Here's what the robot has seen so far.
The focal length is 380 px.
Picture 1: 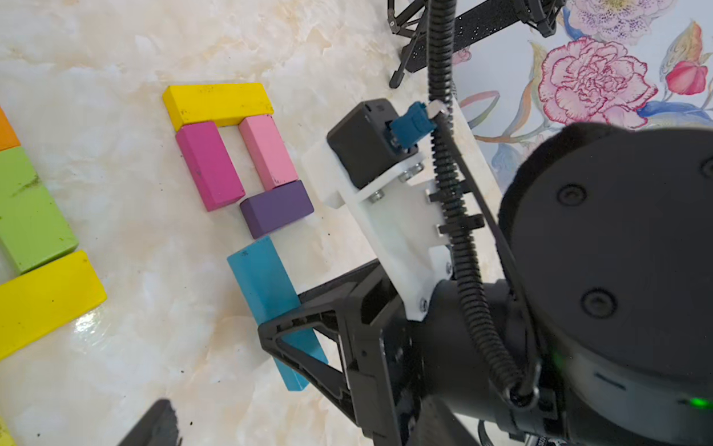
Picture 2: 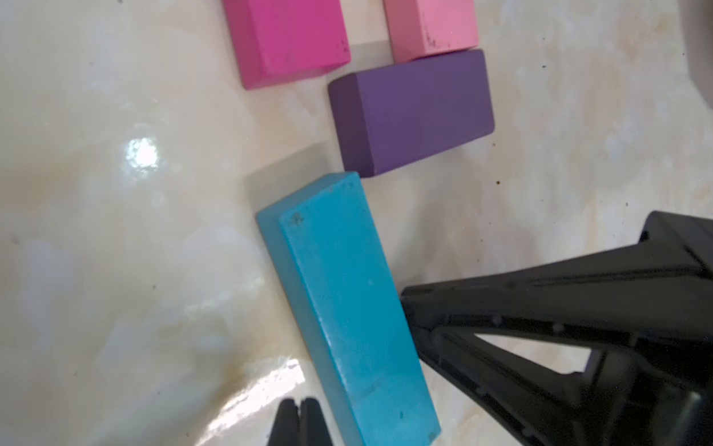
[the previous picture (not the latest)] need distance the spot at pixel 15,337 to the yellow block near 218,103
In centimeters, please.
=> ~19.4 centimetres
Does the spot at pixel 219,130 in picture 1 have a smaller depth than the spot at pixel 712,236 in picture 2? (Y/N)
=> N
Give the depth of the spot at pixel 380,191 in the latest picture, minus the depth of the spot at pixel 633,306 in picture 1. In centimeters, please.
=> 3.5 centimetres
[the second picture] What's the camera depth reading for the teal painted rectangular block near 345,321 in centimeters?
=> ~10.8 centimetres
